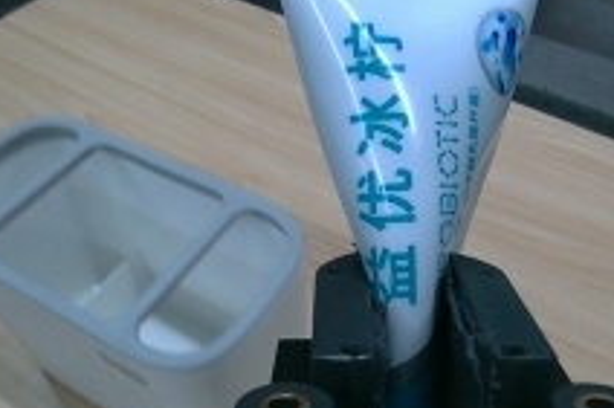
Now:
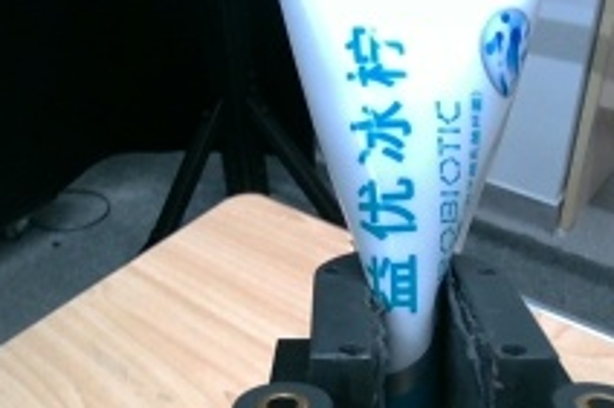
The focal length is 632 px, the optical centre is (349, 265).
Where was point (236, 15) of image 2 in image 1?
out of view
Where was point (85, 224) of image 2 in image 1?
hidden
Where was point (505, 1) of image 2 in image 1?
moved
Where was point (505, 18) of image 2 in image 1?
moved
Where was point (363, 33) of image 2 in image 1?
moved
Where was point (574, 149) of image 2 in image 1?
out of view
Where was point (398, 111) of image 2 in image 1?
moved
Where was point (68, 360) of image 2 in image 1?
out of view
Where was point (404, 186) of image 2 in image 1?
moved
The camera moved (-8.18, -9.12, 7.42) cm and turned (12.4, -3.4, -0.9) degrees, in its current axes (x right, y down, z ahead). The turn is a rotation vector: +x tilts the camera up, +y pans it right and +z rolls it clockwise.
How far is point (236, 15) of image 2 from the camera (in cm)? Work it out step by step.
Same point in image 1: out of view, so can't triangulate
Depth by eye: about 126.4 cm
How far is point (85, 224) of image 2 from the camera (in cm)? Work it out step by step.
Same point in image 1: hidden, so can't triangulate
Depth by eye: about 156.9 cm
